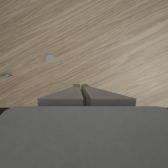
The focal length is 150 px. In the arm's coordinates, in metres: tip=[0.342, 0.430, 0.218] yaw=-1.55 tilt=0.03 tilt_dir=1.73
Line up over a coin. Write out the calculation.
Coin: at (50, 58)
Going straight down, the gripper lands at: (75, 51)
Offset right in the image ≈ -0.062 m
Offset up in the image ≈ -0.019 m
Image right, in the arm's axes = (cos(yaw), sin(yaw)) = (cos(-1.55), sin(-1.55)) = (0.021, -1.000)
Image up, in the arm's axes = (-sin(yaw), cos(yaw)) = (1.000, 0.021)
Move = offset right × image right + offset up × image up = -0.062 × (0.021, -1.000) + (-0.019) × (1.000, 0.021) = (-0.020, 0.062) m
Goal = tip + move = (0.342, 0.430) + (-0.020, 0.062) = (0.322, 0.492) m
Distance to move = √((-0.020)² + 0.062²) = 0.065 m
Lined up already (within 0.02 m)? 0.065 ≥ 0.02, so no
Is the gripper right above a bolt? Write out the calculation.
Bolt: at (6, 76)
Going straight down, the gripper lands at: (75, 51)
Offset right in the image ≈ -0.173 m
Offset up in the image ≈ -0.063 m
Image right, in the arm's axes = (cos(yaw), sin(yaw)) = (cos(-1.55), sin(-1.55)) = (0.021, -1.000)
Image up, in the arm's axes = (-sin(yaw), cos(yaw)) = (1.000, 0.021)
Move = offset right × image right + offset up × image up = -0.173 × (0.021, -1.000) + (-0.063) × (1.000, 0.021) = (-0.067, 0.172) m
Goal = tip + move = (0.342, 0.430) + (-0.067, 0.172) = (0.275, 0.602) m
Distance to move = √((-0.067)² + 0.172²) = 0.185 m
Lined up (within 0.02 m)? 0.185 ≥ 0.02, so no
